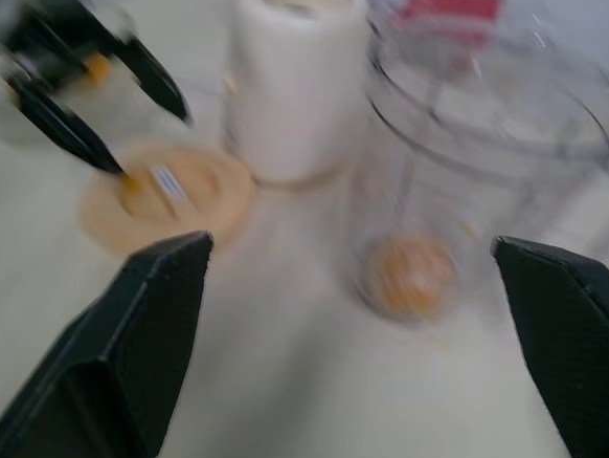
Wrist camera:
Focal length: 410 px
Between the spot at (400, 301) and the spot at (550, 276), the greater distance from the camera belongs to the spot at (400, 301).
The straight-line distance between the spot at (377, 289) and the spot at (400, 301) is 1.7 cm.
Taking depth into account, the spot at (258, 43) and the spot at (550, 276) are 28.2 cm apart.
The image puts the spot at (369, 269) at a depth of 27.4 cm.
The spot at (92, 209) lies at a distance from the spot at (404, 330) of about 25.2 cm.
